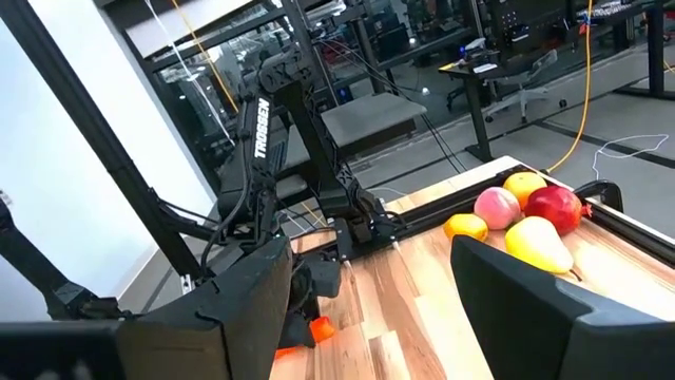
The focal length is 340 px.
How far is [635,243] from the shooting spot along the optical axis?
0.487 metres

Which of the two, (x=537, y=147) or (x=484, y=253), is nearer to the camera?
(x=484, y=253)

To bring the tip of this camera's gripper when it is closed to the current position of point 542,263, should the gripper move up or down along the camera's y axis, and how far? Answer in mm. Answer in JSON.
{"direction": "down", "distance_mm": 88}

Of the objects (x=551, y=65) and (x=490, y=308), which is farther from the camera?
(x=551, y=65)

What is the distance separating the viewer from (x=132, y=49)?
3331 millimetres

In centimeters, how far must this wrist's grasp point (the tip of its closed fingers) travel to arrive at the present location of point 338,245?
65.0

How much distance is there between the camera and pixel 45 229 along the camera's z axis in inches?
94.53

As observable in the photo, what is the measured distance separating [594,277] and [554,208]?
0.115m

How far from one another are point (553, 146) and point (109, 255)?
12.193 feet

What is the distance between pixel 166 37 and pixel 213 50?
45.4 centimetres

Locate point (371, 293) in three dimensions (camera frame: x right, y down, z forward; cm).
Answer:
(4.9, 18.6, 60.9)

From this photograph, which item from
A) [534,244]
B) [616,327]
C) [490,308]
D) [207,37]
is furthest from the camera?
[207,37]

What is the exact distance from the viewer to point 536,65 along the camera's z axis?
3.213 meters

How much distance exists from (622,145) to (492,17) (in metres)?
1.241

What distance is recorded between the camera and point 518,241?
1.656ft

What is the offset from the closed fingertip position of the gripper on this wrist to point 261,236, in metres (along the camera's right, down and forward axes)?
(-0.117, 0.042, 0.327)

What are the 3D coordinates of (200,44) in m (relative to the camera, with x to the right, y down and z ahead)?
(-1.441, -1.450, 3.415)

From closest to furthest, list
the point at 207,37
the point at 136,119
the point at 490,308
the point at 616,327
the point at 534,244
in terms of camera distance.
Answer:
the point at 616,327
the point at 490,308
the point at 534,244
the point at 136,119
the point at 207,37

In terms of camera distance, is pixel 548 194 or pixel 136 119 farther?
pixel 136 119

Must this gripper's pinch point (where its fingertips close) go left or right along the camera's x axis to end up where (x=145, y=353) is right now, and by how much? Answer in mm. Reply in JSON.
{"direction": "left", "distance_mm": 33}

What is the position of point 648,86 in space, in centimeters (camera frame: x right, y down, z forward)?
(258.0, -87.9, 288.6)

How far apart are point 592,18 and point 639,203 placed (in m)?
1.196

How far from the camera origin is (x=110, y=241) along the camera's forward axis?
2.894m

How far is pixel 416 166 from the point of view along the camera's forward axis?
3.236m

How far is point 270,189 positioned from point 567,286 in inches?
16.09

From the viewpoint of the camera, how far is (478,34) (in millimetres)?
3485

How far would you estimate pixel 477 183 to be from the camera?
779 mm
